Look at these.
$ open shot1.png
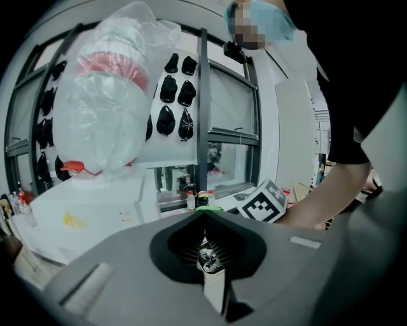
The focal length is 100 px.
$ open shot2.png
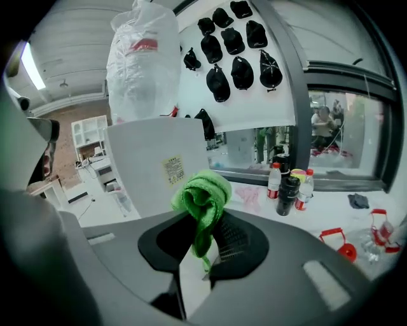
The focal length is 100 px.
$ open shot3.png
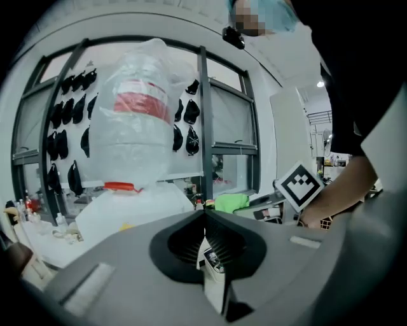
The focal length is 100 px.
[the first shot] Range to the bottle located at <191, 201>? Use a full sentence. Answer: The bottle located at <191, 201> has a depth from the camera of 27.6 in.
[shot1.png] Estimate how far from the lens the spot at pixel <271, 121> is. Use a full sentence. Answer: From where the picture was taken, the spot at pixel <271, 121> is about 41.0 in away.
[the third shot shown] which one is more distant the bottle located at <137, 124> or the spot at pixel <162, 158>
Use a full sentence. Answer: From the camera's viewpoint, the farther of the bottle located at <137, 124> and the spot at pixel <162, 158> is the spot at pixel <162, 158>.
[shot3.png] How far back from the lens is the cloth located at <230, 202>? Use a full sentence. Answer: The distance between the lens and the cloth located at <230, 202> is 9.0 in.
